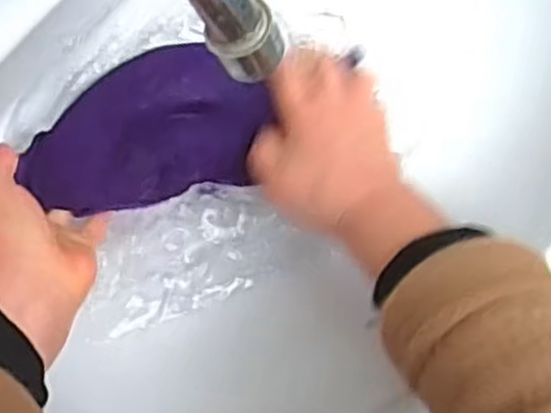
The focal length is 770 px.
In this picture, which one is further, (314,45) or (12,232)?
(314,45)

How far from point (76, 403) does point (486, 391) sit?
28.1 centimetres

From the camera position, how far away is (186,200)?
0.519 metres

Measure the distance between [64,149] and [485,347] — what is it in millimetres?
293

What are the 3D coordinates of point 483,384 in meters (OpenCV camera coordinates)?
(0.089, 0.077, 0.334)

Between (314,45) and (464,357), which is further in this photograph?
(314,45)

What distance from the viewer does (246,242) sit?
0.539 meters

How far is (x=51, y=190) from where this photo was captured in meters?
0.499

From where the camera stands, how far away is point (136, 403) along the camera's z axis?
1.675 ft

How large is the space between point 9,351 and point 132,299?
14.7 cm

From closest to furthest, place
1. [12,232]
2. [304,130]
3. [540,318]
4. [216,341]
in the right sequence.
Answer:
[540,318] → [12,232] → [304,130] → [216,341]

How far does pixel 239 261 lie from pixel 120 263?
82mm

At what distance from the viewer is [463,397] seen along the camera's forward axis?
34.2 centimetres

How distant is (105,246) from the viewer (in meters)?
0.518

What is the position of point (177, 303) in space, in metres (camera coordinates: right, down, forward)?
(-0.068, 0.067, 0.528)

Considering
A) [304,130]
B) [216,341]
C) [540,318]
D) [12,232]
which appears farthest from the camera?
[216,341]

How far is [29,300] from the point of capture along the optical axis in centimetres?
39.2

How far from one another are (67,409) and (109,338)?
0.171 ft

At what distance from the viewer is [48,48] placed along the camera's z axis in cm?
51.4

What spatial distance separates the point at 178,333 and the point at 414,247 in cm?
19.6

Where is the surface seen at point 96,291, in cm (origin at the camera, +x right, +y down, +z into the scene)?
(-12.1, 5.8, 51.8)

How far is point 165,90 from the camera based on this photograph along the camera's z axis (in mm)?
502

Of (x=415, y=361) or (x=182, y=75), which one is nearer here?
(x=415, y=361)
